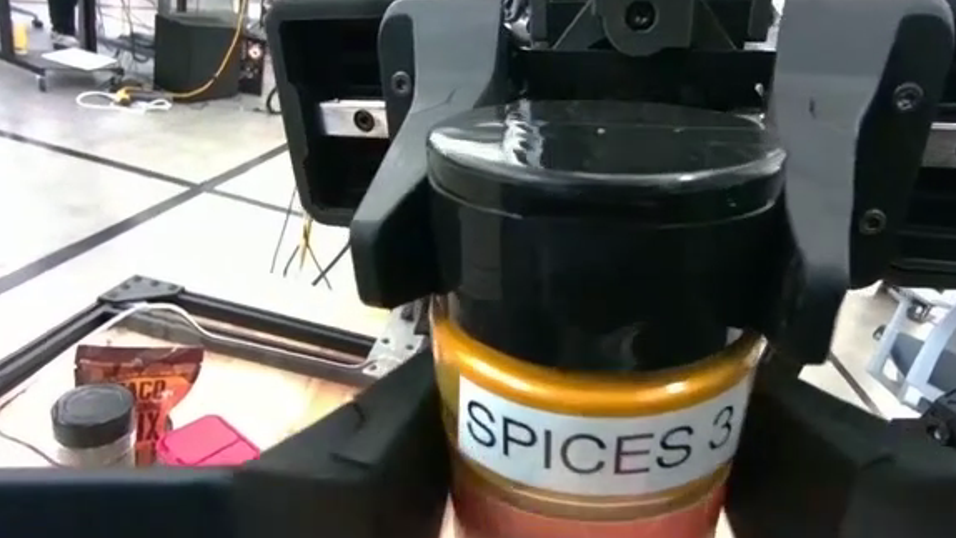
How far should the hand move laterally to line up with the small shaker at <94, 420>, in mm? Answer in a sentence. The lateral move that lines the hand up with the small shaker at <94, 420> is 301 mm left.
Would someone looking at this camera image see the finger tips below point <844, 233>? Yes.
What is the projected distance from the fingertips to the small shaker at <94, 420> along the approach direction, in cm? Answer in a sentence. In the gripper's forward direction, the gap from the tips to the small shaker at <94, 420> measures 19.8 cm.
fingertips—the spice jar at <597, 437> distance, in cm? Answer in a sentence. The spice jar at <597, 437> lies roughly 4.5 cm from the fingertips.
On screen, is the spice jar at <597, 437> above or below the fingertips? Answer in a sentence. The spice jar at <597, 437> appears below the fingertips in the photo.
